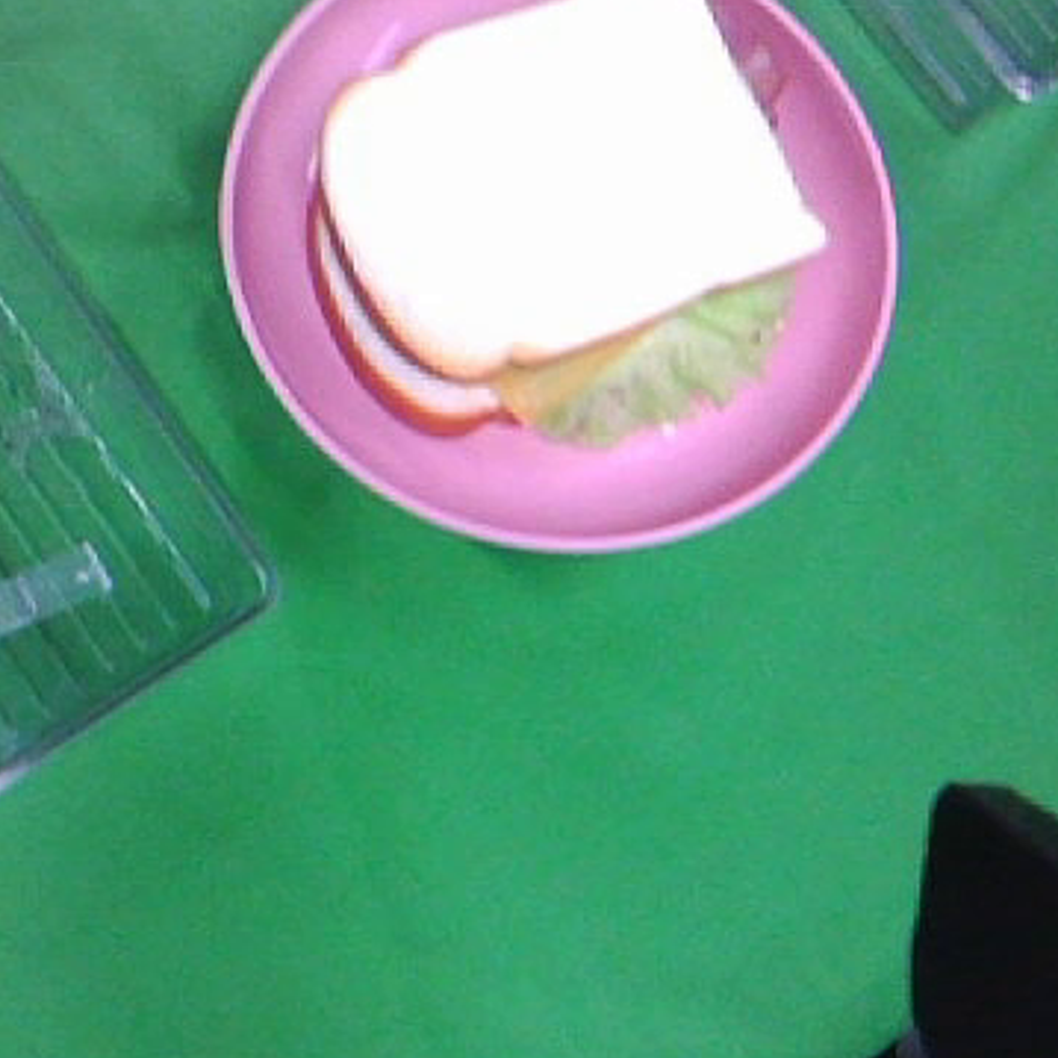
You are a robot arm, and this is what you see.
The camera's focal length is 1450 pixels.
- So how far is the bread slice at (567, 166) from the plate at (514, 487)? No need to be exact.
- 97 millimetres.
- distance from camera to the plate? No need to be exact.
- 446 millimetres.
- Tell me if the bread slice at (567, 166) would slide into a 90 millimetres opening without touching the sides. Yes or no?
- No.
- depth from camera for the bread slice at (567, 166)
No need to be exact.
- 420 millimetres.
